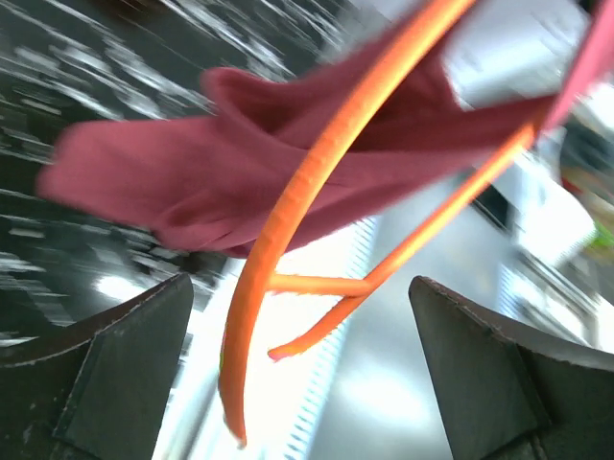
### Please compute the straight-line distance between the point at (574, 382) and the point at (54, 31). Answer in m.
0.545 m

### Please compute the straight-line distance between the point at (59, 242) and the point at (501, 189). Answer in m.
0.803 m

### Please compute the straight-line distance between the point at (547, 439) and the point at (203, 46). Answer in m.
0.565 m

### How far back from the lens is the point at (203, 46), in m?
0.511 m

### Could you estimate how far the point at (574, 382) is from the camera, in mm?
60 mm

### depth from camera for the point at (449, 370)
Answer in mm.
111 mm

